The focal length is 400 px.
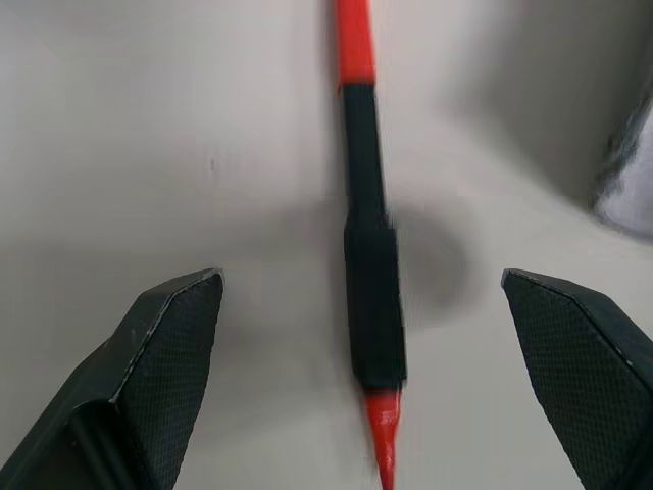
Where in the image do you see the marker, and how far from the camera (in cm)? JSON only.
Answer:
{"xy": [369, 275], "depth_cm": 10.4}

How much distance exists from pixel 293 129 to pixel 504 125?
60 mm

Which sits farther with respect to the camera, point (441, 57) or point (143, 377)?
point (441, 57)

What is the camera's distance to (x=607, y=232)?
0.367 ft

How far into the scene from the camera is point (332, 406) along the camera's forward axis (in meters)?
0.106

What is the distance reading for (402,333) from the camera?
10.5 centimetres

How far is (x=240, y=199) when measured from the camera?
0.346 ft

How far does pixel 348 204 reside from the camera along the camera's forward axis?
10.8 cm

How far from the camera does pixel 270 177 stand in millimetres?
107

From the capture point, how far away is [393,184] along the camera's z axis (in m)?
0.109

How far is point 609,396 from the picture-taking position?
63mm

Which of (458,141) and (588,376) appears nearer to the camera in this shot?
(588,376)

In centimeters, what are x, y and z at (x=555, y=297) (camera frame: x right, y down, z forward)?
(4.6, 1.0, 7.9)

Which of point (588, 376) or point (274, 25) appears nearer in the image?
point (588, 376)

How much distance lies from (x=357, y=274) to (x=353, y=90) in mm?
49

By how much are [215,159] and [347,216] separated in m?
0.038

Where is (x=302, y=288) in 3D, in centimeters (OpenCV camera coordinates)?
(-0.6, 1.1, 10.5)
